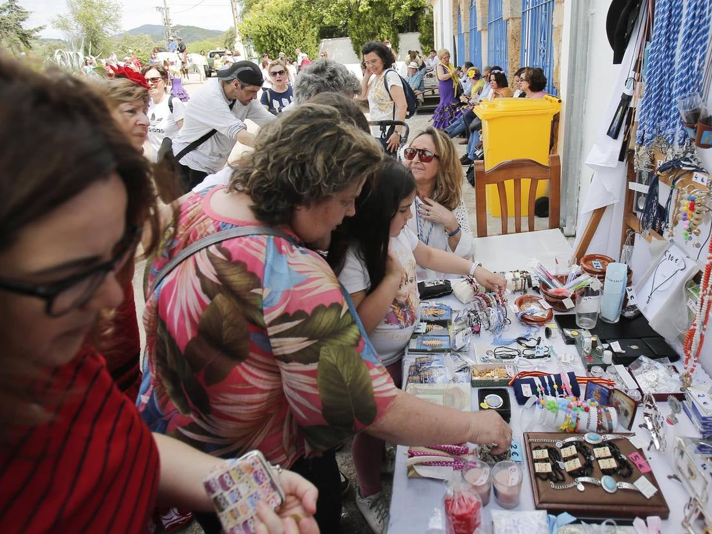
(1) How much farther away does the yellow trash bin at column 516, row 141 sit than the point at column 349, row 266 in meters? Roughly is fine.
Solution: 2.3 metres
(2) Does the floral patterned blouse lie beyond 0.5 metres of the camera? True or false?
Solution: true
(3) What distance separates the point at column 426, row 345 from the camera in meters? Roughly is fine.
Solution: 1.8 metres
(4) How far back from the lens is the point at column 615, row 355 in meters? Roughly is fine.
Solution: 1.6 metres
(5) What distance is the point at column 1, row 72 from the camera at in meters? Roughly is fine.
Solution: 0.7 metres
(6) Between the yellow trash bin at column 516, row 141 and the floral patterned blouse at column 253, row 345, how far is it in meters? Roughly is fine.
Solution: 3.1 metres
